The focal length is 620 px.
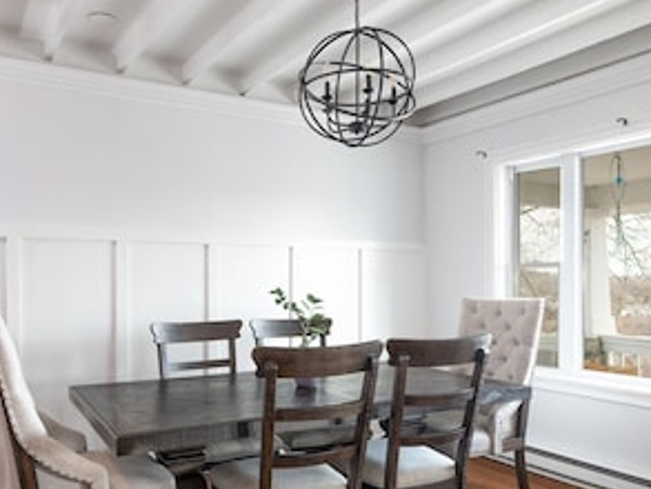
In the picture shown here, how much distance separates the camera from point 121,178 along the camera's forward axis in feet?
12.5

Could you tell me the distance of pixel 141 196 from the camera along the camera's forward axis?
3.86 meters

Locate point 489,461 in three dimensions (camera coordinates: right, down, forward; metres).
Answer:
(1.16, 1.55, 4.37)

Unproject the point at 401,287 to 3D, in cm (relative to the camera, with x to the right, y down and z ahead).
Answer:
(60, 37, 506)

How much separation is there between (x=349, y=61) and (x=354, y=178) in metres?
1.08

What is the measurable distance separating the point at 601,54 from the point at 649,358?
1.85m

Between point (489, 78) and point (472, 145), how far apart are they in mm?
728

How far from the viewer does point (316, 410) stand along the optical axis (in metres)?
2.20

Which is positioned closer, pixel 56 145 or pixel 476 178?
pixel 56 145

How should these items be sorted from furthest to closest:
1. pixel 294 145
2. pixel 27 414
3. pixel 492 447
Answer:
1. pixel 294 145
2. pixel 492 447
3. pixel 27 414

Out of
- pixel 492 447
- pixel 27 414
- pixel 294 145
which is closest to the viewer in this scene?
pixel 27 414

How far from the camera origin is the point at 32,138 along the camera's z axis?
3557 millimetres

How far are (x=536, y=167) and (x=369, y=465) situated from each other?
276 centimetres

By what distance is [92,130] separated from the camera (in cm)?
375

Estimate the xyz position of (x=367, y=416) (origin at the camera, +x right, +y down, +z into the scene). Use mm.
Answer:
(156, 664, 2337)

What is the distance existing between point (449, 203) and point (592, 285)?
129cm

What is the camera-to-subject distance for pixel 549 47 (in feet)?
12.4

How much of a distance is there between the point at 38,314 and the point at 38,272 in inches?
9.6

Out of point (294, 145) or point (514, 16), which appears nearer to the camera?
point (514, 16)

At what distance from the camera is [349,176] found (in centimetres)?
485

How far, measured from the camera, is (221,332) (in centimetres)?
349

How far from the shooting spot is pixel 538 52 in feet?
12.6
